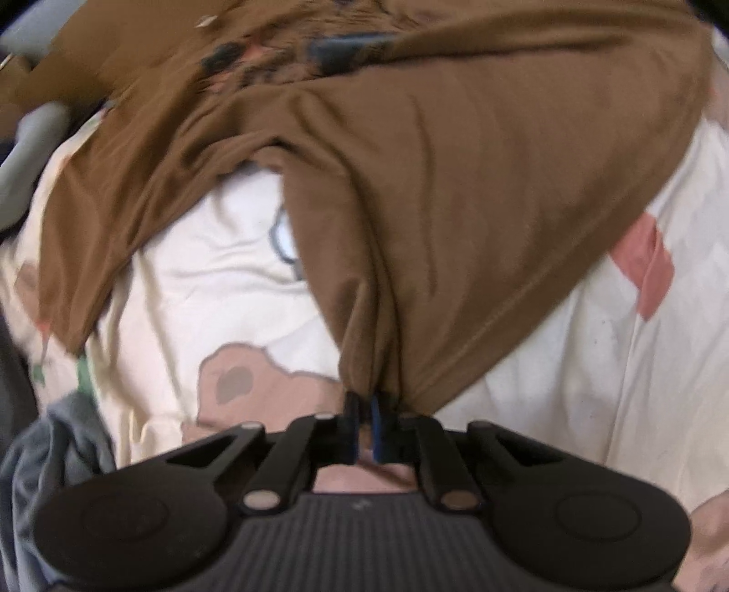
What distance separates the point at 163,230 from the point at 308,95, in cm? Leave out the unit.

15.6

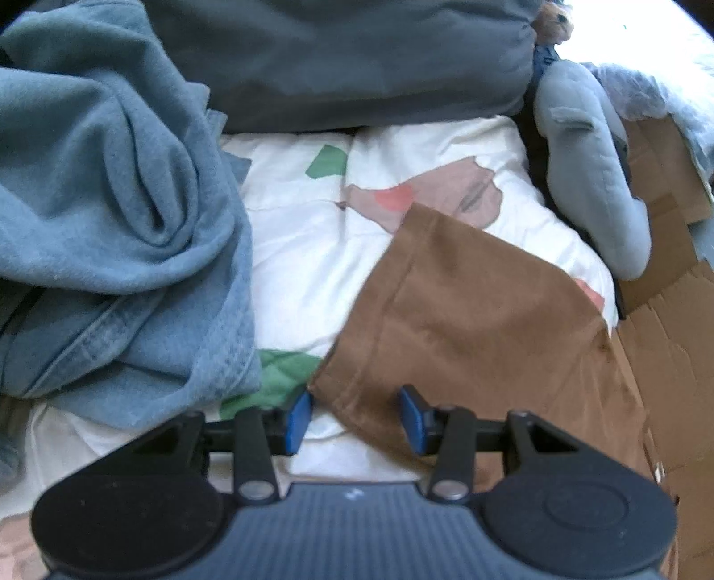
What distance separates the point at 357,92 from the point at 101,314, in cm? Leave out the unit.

24.3

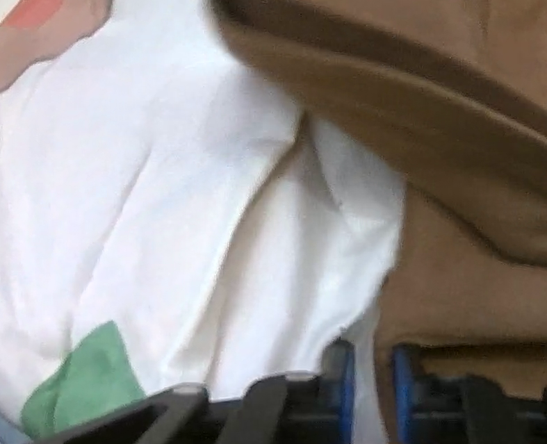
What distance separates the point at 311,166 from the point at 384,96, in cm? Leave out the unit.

4.8

